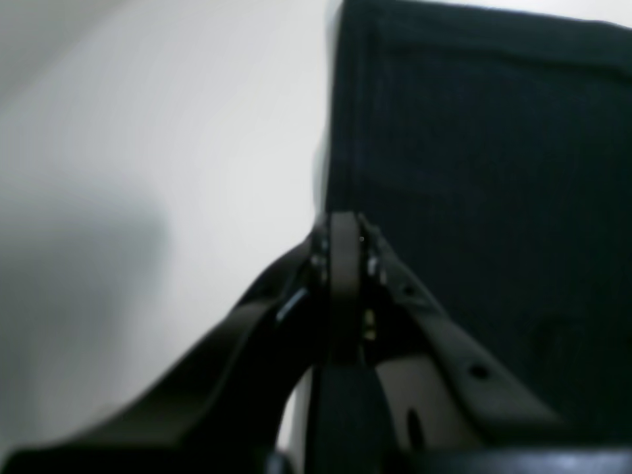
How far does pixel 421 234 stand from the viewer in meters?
0.219

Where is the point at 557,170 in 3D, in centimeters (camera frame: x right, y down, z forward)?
(15.6, -4.3, 22.0)

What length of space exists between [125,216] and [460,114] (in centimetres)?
23.1

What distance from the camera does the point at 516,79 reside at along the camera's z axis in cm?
23.6

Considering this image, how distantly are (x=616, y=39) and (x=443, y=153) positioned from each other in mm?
153

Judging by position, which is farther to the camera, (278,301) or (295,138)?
(295,138)

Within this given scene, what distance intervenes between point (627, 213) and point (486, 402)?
0.234 m

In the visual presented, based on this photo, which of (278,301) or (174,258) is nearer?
(278,301)

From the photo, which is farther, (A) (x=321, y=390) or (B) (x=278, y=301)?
(A) (x=321, y=390)

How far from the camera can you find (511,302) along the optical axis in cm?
20.6

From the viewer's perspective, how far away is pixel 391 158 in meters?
0.231

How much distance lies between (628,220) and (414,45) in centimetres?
18.1

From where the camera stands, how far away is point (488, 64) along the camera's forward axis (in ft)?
0.786

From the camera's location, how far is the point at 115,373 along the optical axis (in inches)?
8.70

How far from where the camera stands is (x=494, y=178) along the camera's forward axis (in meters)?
0.223

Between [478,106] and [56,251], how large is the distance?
293 millimetres

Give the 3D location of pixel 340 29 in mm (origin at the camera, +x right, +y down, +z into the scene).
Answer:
(18, -148, 255)

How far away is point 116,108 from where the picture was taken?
25.8 centimetres

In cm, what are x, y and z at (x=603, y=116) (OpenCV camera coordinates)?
(19.1, -8.0, 22.4)

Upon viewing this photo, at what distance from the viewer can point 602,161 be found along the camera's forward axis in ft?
0.716

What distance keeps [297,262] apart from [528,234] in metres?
0.180
